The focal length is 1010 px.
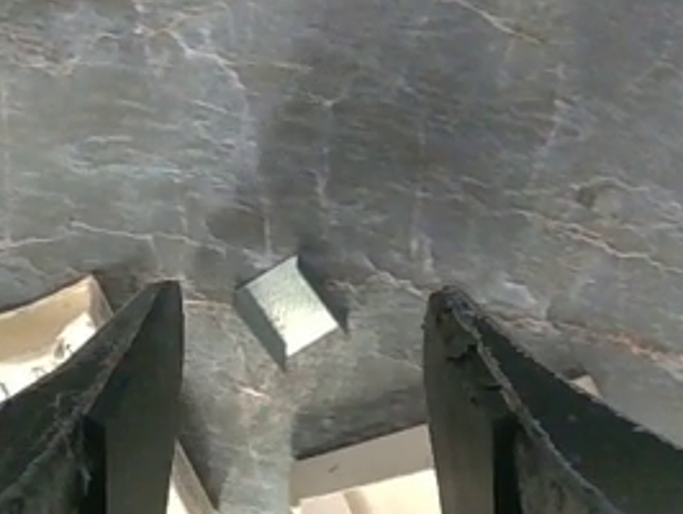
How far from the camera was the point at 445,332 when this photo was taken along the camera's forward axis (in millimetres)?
129

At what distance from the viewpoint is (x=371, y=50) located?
15.1 centimetres

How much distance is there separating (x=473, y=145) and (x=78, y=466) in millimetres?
90

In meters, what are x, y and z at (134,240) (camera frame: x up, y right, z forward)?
(0.003, -0.033, 0.162)

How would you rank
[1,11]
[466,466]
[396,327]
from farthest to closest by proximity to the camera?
[396,327]
[1,11]
[466,466]

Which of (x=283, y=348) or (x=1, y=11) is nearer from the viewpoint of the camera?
(x=1, y=11)

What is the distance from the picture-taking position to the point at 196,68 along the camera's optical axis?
151 mm

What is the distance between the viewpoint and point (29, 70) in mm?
150

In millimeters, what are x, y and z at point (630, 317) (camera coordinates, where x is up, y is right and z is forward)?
(-10, 48, 170)

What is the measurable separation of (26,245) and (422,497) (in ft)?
0.249

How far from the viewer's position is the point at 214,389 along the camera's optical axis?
0.569 feet

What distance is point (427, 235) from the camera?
0.536 feet

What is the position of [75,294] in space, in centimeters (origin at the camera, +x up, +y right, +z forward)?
(-0.6, -4.2, 15.9)

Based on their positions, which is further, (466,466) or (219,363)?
(219,363)

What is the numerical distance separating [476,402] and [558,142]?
0.065 meters

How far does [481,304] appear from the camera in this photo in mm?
169

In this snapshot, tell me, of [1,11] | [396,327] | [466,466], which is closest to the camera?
[466,466]

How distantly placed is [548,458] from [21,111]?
4.01 inches

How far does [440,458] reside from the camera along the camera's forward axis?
0.444 feet

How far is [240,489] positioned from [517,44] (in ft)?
0.299

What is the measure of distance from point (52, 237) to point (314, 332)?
0.150ft

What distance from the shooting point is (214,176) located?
0.158m

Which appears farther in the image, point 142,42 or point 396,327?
point 396,327
